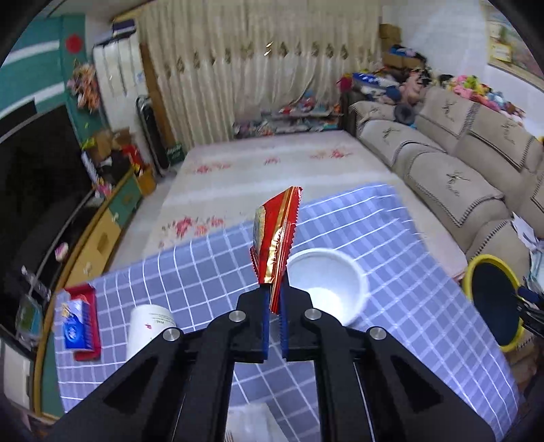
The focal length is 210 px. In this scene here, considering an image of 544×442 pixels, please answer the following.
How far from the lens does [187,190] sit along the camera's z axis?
147.7 centimetres

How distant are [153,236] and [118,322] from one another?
3.522 ft

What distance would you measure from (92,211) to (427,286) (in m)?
1.733

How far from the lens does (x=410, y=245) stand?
0.265 metres

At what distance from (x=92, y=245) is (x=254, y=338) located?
4.939 feet

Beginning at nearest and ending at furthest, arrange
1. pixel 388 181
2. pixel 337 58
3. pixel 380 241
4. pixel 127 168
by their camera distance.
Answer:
pixel 380 241 < pixel 388 181 < pixel 127 168 < pixel 337 58

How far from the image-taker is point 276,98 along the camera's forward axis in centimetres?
225.4

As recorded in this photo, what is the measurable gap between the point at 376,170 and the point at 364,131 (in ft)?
1.607

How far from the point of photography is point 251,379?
0.536 ft

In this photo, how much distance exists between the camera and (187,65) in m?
1.751

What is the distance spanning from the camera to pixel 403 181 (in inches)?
51.14

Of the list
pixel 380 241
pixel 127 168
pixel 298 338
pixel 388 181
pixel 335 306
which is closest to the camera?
pixel 298 338

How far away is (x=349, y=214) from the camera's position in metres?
0.305

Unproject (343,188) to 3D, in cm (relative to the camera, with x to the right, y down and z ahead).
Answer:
(46.9, -23.4, 128.7)

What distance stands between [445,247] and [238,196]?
129.5 centimetres

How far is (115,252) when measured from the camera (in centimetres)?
124.4

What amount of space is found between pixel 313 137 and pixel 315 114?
37.0 cm

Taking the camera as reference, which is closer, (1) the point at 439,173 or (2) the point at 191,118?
(1) the point at 439,173

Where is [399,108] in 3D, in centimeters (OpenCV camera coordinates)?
(125.9, -113.8, 152.3)

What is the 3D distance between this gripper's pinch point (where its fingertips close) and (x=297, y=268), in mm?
105

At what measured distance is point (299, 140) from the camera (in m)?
1.951

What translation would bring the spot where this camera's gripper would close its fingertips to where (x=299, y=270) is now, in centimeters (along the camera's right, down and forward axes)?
(3.3, 1.6, 10.1)

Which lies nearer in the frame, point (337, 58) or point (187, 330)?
point (187, 330)

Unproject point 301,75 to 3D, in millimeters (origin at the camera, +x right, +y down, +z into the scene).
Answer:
(365, -1819, 2048)

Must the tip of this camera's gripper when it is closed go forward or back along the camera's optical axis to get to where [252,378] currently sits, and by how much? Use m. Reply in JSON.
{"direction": "forward", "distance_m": 0.034}

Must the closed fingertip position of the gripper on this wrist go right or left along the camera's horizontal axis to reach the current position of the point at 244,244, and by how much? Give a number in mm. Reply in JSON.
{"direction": "left", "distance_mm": 36}
